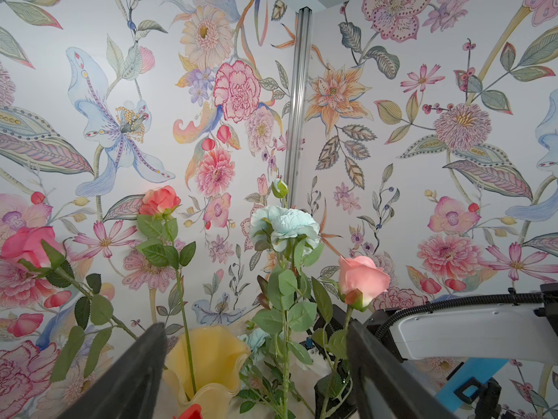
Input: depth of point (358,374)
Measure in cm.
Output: Approximately 9.0cm.
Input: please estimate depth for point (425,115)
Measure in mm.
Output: Maybe 610mm.
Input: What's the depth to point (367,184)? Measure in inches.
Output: Estimated at 28.4in.
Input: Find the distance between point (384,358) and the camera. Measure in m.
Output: I'd estimate 0.078m.
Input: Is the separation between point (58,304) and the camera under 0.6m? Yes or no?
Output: yes
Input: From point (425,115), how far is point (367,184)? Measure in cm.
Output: 21.0cm
